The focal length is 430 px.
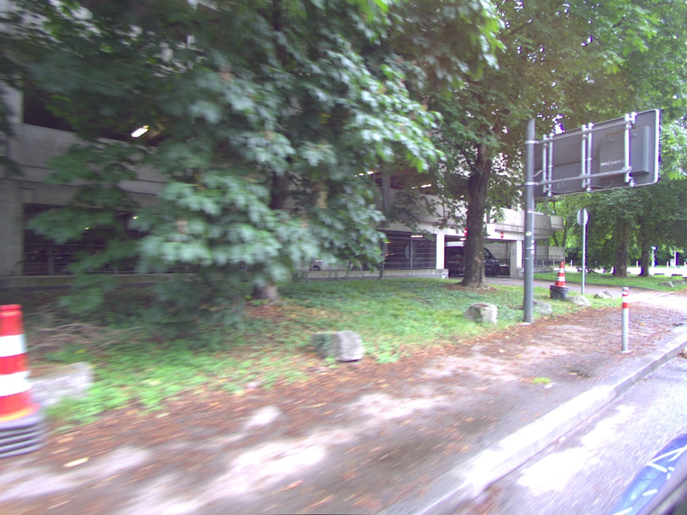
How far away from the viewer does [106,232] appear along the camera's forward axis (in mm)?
5633

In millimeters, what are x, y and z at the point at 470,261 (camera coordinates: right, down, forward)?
(3949, 125, 13604)

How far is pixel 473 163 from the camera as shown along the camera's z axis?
45.2 ft

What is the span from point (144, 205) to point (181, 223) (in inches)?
44.4

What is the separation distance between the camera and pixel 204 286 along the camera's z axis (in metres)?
5.14

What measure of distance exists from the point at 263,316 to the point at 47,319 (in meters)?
3.11

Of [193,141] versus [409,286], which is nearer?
[193,141]

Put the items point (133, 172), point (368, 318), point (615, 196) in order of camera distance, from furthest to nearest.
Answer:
point (615, 196) → point (368, 318) → point (133, 172)

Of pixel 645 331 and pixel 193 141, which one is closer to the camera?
pixel 193 141

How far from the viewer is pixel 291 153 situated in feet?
14.8

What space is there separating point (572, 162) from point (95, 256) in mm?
9083

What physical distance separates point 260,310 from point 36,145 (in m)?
6.28

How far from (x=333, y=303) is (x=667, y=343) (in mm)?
5711

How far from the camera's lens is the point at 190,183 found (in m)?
4.18

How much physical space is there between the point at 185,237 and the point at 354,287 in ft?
27.8

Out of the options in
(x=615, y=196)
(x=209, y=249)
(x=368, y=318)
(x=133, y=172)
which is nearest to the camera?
(x=209, y=249)

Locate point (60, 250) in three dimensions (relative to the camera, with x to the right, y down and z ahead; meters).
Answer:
(-6.35, -0.16, 9.19)

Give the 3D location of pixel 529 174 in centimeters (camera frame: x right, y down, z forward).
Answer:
(392, -169, 925)

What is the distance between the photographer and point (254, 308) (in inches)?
289

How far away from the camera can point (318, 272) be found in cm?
1430

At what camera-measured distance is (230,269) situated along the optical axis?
440 cm

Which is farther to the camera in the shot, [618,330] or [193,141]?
[618,330]

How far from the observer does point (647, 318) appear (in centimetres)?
1054
